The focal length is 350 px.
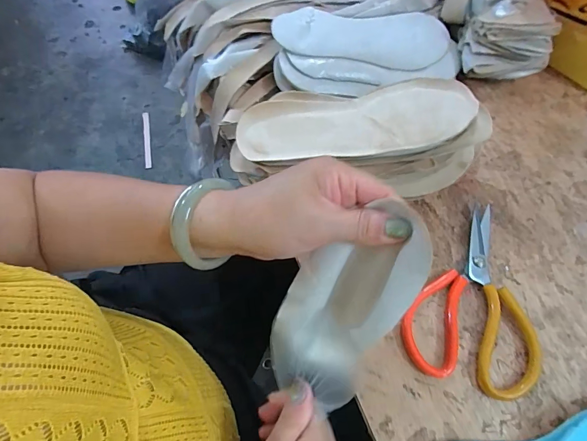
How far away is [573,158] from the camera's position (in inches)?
17.31

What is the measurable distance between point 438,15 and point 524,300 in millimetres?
389

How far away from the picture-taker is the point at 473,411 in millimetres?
306

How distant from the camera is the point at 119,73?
57.70 inches

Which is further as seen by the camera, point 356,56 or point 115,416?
point 356,56

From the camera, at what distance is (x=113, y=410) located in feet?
0.705

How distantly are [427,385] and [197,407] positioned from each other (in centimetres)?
20.2

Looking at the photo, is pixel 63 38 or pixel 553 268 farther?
pixel 63 38

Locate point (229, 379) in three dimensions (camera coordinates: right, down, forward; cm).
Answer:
(-7.9, 19.6, 43.3)

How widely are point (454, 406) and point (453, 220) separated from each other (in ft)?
0.615

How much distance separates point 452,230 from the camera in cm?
38.7

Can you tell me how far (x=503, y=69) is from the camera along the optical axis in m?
0.457

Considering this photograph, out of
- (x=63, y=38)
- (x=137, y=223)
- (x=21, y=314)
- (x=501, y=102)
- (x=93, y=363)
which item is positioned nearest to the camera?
(x=21, y=314)

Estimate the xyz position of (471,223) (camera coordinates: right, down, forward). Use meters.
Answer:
(0.196, 0.003, 0.387)

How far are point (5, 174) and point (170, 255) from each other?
0.504 feet

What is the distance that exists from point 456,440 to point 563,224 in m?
0.266

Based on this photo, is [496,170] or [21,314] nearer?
[21,314]

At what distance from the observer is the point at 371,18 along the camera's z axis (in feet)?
1.558

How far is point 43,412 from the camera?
0.566 ft

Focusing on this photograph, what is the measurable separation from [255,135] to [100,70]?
1465mm

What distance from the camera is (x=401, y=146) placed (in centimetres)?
33.6

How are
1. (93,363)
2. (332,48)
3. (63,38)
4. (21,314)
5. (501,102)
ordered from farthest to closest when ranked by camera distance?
(63,38) > (501,102) > (332,48) > (93,363) > (21,314)

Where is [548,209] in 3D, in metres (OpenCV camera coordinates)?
(0.293, -0.013, 0.403)
